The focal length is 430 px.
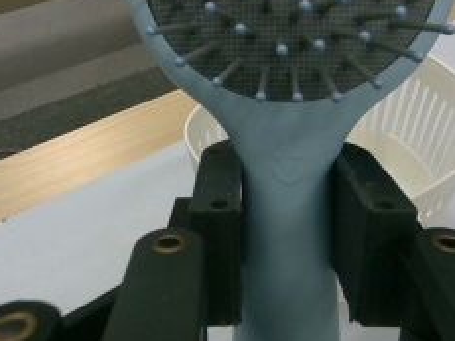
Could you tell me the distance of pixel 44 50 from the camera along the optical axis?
72.23 inches

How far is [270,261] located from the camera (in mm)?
94

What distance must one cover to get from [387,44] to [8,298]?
11.24 inches

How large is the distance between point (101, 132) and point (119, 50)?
58.71 inches

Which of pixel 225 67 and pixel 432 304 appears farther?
pixel 225 67

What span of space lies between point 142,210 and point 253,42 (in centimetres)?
25.6

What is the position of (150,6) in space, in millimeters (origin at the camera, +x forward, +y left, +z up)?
(85, 15, 33)

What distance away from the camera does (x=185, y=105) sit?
44.1cm

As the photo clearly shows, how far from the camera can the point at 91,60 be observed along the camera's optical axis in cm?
175.1

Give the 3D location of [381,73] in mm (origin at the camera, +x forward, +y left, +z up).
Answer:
(83, -31, 19)

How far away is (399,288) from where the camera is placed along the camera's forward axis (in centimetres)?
7.9

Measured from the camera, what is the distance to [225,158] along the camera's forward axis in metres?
0.098

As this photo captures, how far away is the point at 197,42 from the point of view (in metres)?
0.085

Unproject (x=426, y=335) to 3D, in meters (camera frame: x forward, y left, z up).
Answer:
(0.072, -0.034, -0.028)

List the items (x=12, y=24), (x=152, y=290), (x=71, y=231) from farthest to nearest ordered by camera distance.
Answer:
(x=12, y=24)
(x=71, y=231)
(x=152, y=290)

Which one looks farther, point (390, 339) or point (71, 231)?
point (71, 231)

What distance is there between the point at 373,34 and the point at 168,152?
0.293 meters

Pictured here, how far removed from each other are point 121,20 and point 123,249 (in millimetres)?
1879

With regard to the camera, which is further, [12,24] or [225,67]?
[12,24]

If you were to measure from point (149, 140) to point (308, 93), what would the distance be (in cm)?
33.4

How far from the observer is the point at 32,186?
37.9cm

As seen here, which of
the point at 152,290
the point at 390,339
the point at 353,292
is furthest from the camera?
the point at 390,339

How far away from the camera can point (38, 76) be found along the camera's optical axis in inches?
66.92
